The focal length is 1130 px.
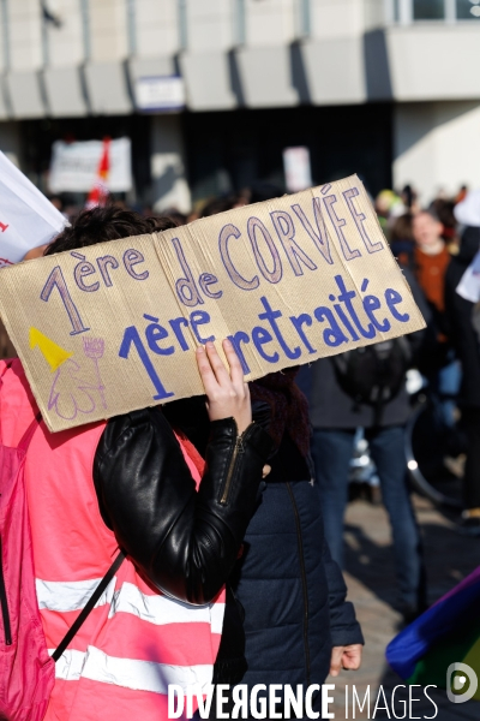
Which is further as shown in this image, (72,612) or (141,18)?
(141,18)

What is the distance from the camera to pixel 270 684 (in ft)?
8.43

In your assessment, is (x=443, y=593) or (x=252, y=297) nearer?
(x=252, y=297)

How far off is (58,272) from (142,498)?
1.56 ft

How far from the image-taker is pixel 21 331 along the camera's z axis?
219 centimetres

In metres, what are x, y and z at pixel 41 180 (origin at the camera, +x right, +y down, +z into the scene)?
(-5.09, -4.60, 29.03)

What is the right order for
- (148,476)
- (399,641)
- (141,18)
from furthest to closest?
(141,18)
(399,641)
(148,476)

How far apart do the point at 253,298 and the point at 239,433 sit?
28 centimetres

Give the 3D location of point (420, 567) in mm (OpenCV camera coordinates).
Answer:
(857, 983, 5379)

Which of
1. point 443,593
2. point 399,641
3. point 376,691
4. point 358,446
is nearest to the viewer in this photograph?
point 399,641

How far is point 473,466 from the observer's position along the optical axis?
7.00m

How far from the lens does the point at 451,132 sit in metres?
22.0

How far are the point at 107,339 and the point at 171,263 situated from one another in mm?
204

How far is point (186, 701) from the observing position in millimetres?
2188

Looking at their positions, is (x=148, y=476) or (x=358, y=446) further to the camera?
(x=358, y=446)

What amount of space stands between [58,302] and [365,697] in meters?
2.73

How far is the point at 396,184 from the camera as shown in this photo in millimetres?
22438

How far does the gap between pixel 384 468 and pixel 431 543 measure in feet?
5.04

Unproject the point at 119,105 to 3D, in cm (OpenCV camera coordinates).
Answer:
(-267, -564, 2506)

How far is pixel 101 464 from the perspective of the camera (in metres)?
2.14

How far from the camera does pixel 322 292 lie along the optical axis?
2352 millimetres

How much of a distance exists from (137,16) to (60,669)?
24075mm

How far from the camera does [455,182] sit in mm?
22266
